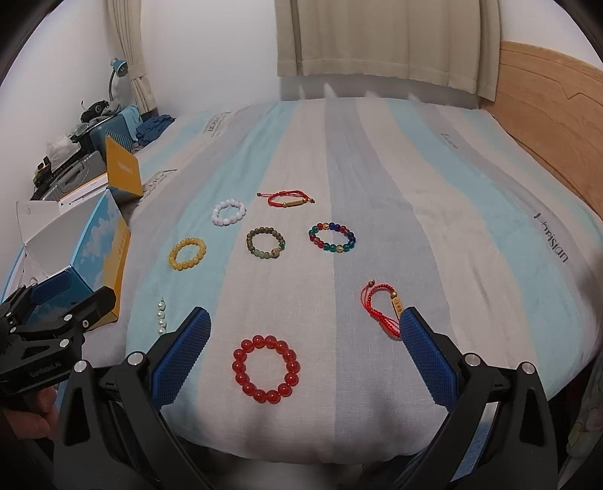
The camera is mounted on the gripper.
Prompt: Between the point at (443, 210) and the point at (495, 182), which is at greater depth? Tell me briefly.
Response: Probably the point at (495, 182).

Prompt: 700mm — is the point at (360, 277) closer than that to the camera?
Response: yes

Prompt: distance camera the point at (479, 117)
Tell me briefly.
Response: About 849mm from the camera.

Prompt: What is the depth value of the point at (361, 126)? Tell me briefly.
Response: Roughly 766mm from the viewpoint.

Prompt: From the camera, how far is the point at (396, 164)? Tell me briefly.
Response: Somewhere near 534mm.

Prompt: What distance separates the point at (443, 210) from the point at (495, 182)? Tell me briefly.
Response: Around 283mm.

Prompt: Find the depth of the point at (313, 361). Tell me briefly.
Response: About 220mm.

